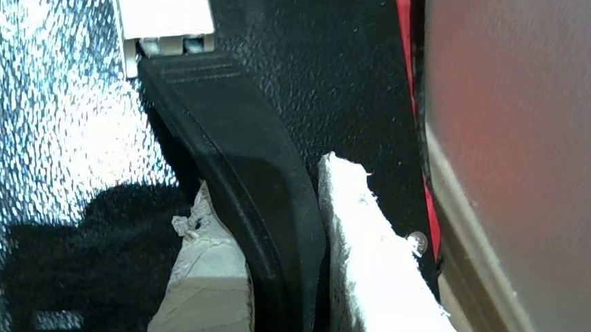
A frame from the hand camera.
Looking at this photo, is point (51,113) or point (320,118) farther from where the picture was taken?
point (320,118)

distance from point (320,118) to point (173,25)?
4.9 centimetres

What's the z-distance of point (230,73) from the camera?
11.5 centimetres

What depth would a depth sensor at the camera report for point (173,25)?
11.9 centimetres

Compute the depth of point (217,11) in camera coordinates.
12.7 centimetres

Give me the depth of point (89,30).
11.7 centimetres

How far from the camera would you say point (180,49) is?
12.0 centimetres

